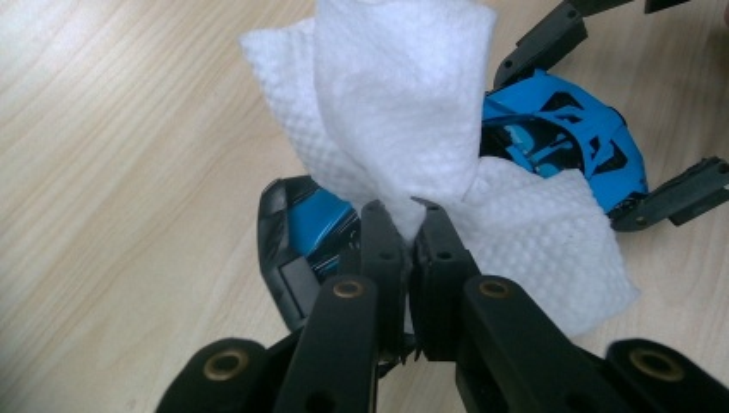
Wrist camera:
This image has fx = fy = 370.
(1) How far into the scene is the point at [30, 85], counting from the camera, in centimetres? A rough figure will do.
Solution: 17 cm
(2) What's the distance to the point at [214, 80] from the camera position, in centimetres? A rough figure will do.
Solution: 18 cm
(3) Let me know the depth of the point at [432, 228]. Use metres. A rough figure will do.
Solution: 0.08 m
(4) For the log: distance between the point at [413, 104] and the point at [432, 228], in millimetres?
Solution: 35 mm
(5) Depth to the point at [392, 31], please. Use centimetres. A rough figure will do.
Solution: 10 cm
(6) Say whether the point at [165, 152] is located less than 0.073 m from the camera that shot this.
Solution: nope
